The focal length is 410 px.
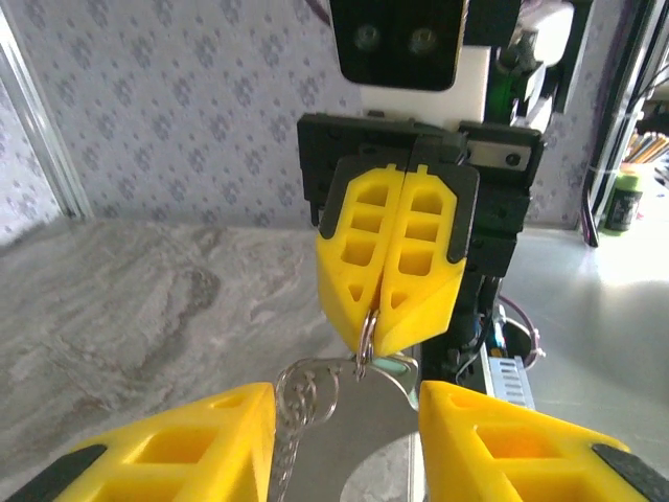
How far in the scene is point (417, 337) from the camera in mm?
136

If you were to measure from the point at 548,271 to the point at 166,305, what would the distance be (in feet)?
1.880

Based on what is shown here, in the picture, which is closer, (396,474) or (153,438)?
(153,438)

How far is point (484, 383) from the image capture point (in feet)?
1.497

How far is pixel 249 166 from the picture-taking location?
78.8cm

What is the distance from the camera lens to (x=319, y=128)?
17.0cm

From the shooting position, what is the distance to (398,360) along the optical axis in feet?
0.443

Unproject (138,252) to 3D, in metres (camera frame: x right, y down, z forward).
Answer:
(-0.347, 0.001, 0.705)

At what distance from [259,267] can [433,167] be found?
1.765 ft

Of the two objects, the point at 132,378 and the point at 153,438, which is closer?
the point at 153,438

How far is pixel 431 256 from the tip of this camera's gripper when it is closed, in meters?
0.061

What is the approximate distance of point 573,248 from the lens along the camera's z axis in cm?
67.9

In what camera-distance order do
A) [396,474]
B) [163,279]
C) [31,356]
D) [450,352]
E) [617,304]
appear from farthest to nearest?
[163,279] > [617,304] > [31,356] > [450,352] > [396,474]

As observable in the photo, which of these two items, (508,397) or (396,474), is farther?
(508,397)

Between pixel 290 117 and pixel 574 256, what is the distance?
1.744 feet

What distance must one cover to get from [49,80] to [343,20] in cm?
85.5

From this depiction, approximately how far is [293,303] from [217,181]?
0.362m

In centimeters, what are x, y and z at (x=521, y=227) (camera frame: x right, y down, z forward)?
(8.0, -1.1, 18.0)

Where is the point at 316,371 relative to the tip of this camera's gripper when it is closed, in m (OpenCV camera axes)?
(-0.009, 0.002, 0.033)

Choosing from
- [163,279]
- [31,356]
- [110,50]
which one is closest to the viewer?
[31,356]

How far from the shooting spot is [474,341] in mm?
485

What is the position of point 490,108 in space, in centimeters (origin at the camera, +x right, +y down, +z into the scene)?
(10.1, -9.6, 27.3)

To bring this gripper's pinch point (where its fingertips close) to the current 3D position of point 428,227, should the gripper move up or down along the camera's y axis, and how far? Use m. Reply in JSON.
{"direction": "up", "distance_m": 0.043}

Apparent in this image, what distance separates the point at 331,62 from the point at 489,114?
45.7cm

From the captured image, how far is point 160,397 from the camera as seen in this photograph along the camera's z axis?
0.455 metres

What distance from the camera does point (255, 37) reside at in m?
0.660

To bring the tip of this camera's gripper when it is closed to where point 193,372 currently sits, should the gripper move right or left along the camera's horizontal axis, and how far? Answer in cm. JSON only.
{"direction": "left", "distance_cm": 17.4}
